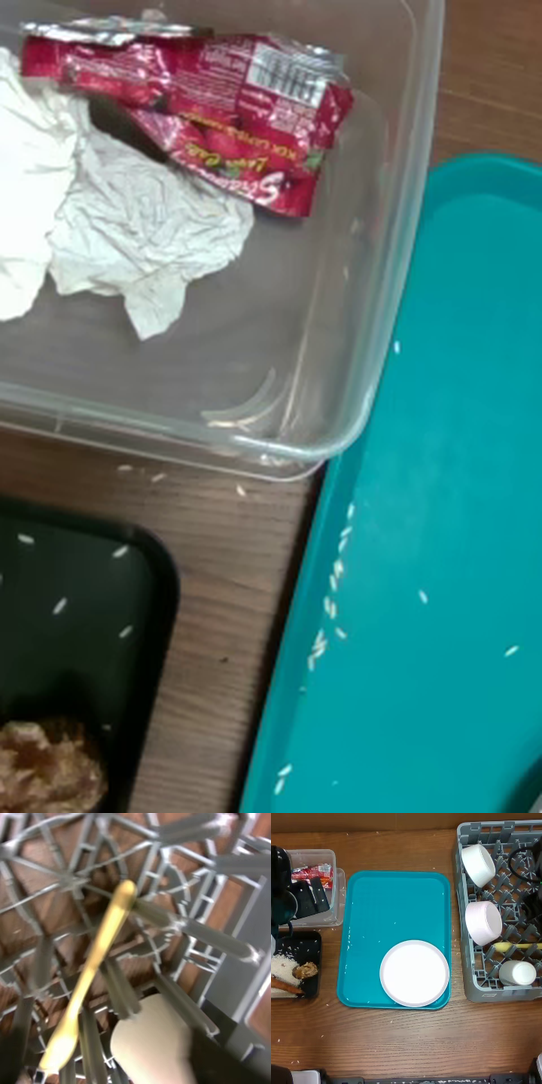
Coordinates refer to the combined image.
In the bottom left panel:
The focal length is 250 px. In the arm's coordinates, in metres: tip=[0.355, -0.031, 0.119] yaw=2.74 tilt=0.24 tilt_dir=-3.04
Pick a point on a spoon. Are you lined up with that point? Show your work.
Spoon: pixel (90, 974)
Spot straight below the gripper: (76, 945)
Error right in the image ≈ 0.007 m
Error up in the image ≈ -0.014 m
Image right, in the arm's axes = (cos(yaw), sin(yaw)) = (cos(2.74), sin(2.74)) = (-0.920, 0.391)
Image up, in the arm's axes = (-sin(yaw), cos(yaw)) = (-0.391, -0.920)
Move = error right · image right + error up · image up = 0.007 · (-0.920, 0.391) + (-0.014) · (-0.391, -0.920) = (-0.001, 0.016) m
Target = tip + move = (0.355, -0.031) + (-0.001, 0.016) = (0.354, -0.015) m
Distance to move = √((-0.001)² + 0.016²) = 0.016 m
Lined up (within 0.02 m)? 0.016 < 0.02, so yes
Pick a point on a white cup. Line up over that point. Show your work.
White cup: pixel (150, 1040)
Spot straight below the gripper: (76, 945)
Error right in the image ≈ 0.045 m
Error up in the image ≈ -0.054 m
Image right, in the arm's axes = (cos(yaw), sin(yaw)) = (cos(2.74), sin(2.74)) = (-0.920, 0.391)
Image up, in the arm's axes = (-sin(yaw), cos(yaw)) = (-0.391, -0.920)
Move = error right · image right + error up · image up = 0.045 · (-0.920, 0.391) + (-0.054) · (-0.391, -0.920) = (-0.020, 0.067) m
Target = tip + move = (0.355, -0.031) + (-0.020, 0.067) = (0.335, 0.036) m
Distance to move = √((-0.020)² + 0.067²) = 0.070 m
Lined up before the move (within 0.02 m)? 0.070 ≥ 0.02, so no
